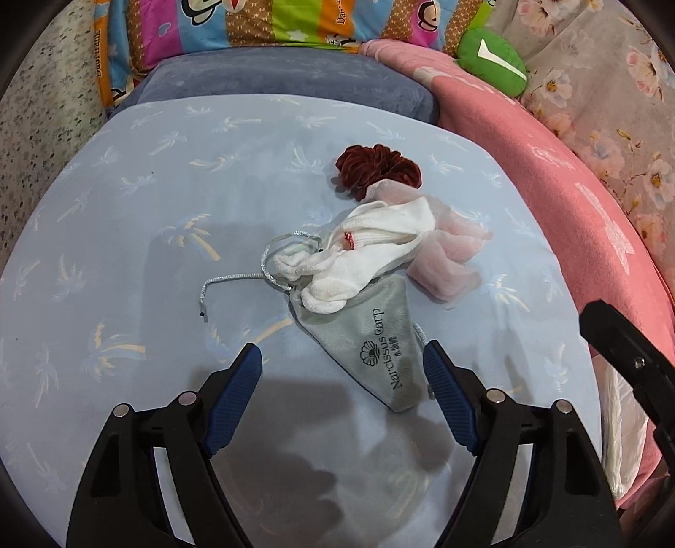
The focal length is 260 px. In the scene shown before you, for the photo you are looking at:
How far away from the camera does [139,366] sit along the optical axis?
0.350ft

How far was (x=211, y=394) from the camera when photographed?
0.073 m

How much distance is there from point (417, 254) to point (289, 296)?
3.22 inches

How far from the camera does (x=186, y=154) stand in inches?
7.91

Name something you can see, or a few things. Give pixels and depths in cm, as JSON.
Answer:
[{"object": "white sock", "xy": [367, 257], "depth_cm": 14.6}, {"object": "grey velvet drawstring pouch", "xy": [375, 341], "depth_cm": 14.0}, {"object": "pale blue palm-print cloth", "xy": [126, 236], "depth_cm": 14.4}, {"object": "dark red velvet scrunchie", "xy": [375, 168], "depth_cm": 18.6}, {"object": "grey-blue cushion", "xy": [270, 84], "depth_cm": 37.0}]

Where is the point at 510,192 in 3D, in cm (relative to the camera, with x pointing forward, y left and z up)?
(30.0, -23.8, 11.9)

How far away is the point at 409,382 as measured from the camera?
13.4 cm

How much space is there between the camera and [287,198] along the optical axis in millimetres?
191

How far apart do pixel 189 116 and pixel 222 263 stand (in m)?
0.246

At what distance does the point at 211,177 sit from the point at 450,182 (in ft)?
0.801

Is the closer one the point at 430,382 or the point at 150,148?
the point at 430,382

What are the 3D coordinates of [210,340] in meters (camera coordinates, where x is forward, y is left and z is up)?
(0.127, 0.073, -0.035)

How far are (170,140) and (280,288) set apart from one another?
0.228m

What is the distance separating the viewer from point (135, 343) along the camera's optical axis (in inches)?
4.42

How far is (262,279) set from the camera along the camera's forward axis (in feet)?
0.500

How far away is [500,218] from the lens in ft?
0.827

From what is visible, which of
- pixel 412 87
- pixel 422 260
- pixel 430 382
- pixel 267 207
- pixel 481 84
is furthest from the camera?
pixel 481 84

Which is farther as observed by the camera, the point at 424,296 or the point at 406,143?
the point at 406,143
